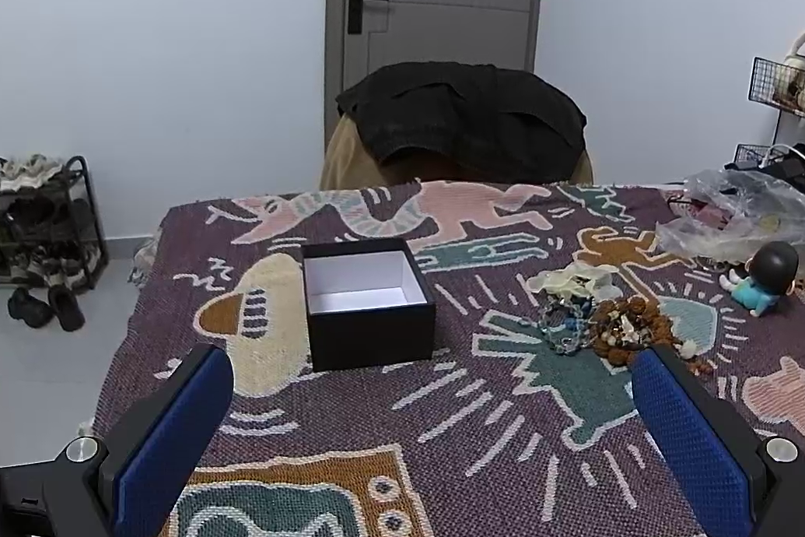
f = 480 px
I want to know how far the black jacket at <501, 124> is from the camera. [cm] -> Around 89.9cm.
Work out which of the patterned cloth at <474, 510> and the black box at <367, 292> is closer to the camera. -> The patterned cloth is nearer the lens.
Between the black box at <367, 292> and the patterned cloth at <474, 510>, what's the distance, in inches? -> Straight line: 10.3in.
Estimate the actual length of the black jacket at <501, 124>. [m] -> Around 0.493m long.
